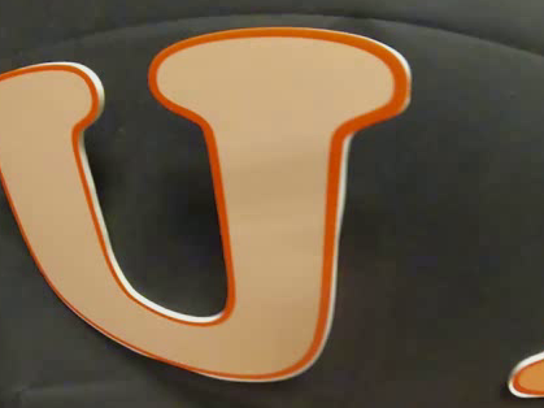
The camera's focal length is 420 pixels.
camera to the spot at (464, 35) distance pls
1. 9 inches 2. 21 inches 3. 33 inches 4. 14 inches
1
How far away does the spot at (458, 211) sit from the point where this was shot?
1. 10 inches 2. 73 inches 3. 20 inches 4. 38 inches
1
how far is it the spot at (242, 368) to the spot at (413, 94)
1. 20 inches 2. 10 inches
2
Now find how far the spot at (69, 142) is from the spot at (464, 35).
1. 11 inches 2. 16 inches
1
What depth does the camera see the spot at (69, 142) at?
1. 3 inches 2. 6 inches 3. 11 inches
3
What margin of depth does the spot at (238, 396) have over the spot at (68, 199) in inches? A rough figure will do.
2 inches
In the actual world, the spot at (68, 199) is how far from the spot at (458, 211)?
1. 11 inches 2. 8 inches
1
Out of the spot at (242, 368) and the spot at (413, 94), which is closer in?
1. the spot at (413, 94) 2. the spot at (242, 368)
1
